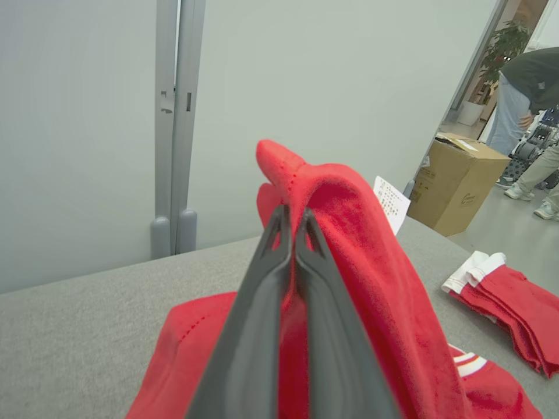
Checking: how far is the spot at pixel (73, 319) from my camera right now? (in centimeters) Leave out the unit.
25.0
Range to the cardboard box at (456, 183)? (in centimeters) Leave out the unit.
105.9
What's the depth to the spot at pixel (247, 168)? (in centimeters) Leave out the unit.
66.2
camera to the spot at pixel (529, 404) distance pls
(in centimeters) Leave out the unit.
23.7
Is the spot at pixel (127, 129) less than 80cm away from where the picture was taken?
yes
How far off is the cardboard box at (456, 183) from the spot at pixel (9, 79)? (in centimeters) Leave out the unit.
125.2
